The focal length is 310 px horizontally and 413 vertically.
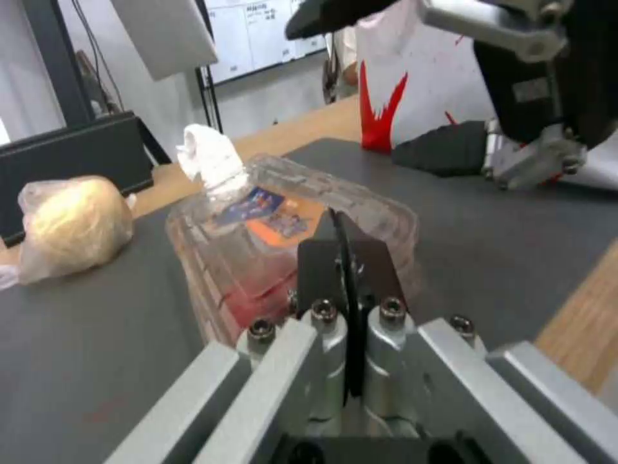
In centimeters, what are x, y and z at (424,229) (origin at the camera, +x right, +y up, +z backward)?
(8.3, 0.2, -22.3)

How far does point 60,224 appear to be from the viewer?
261 millimetres

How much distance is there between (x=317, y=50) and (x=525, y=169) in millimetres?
3066

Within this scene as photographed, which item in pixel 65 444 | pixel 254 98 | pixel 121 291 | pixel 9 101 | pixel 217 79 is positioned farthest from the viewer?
pixel 254 98

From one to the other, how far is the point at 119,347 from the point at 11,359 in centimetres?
8.2

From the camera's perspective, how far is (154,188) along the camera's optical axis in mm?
485

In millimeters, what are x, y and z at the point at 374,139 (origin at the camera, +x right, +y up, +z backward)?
(83, 89, -394)

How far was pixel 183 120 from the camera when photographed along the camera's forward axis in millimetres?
2589

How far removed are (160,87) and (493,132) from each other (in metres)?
2.743

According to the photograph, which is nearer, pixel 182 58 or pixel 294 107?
pixel 182 58

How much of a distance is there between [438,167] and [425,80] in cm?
13.1

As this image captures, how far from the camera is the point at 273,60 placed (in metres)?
2.698

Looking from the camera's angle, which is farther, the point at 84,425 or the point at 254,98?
the point at 254,98

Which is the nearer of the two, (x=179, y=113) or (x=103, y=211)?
(x=103, y=211)

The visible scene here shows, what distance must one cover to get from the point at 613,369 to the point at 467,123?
0.105 meters

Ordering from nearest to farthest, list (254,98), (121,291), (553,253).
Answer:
(553,253) < (121,291) < (254,98)

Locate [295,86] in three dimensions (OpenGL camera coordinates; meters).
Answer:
(-0.136, 1.092, -3.083)

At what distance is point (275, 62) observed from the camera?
106.87 inches

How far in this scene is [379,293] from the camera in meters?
0.105

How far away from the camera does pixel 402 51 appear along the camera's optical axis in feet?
0.949

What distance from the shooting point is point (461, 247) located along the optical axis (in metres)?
0.196

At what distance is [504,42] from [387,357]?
82mm

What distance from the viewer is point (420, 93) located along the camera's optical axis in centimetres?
29.3
